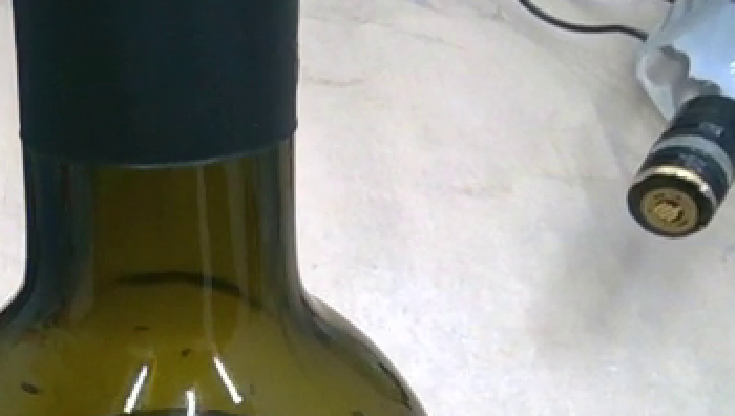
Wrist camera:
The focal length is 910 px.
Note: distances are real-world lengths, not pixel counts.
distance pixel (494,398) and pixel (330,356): 258 millimeters
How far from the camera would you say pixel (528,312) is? 372 millimeters
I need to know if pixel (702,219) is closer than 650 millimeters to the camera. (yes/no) Yes
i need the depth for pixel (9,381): 89 millimeters
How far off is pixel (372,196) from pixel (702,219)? 122 millimeters
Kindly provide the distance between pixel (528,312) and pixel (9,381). 301 millimeters
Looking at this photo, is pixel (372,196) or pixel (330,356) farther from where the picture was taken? Pixel (372,196)
